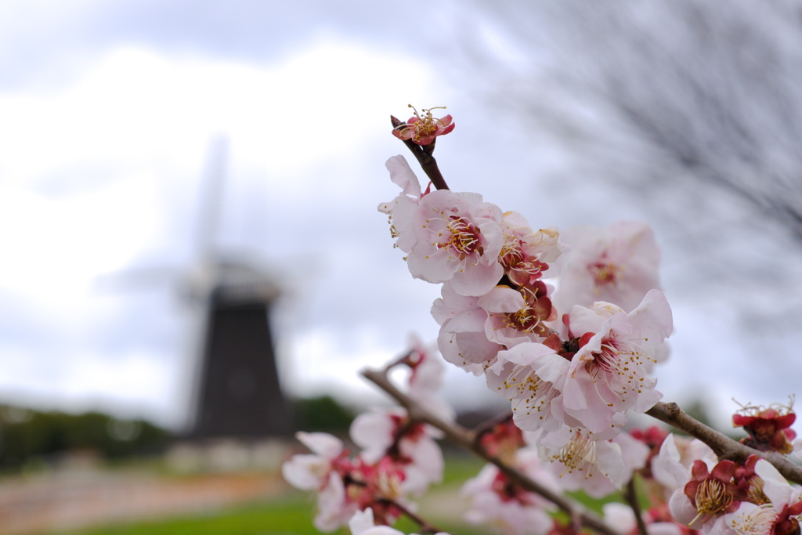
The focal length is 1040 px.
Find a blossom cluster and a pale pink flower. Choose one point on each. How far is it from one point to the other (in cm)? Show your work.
Blossom cluster: pixel (525, 312), depth ≈ 21.5 cm
Pale pink flower: pixel (614, 360), depth ≈ 21.5 cm
Offset in the image plane ≈ 2.1 cm
Depth offset = 21.5 - 21.5 = 0.0 cm
Distance = sqrt(offset in the image plane^2 + depth offset^2) = sqrt(2.1^2 + 0.0^2) = 2.1 cm
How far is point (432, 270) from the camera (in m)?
0.220
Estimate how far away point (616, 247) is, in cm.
29.0
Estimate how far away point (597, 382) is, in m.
0.216
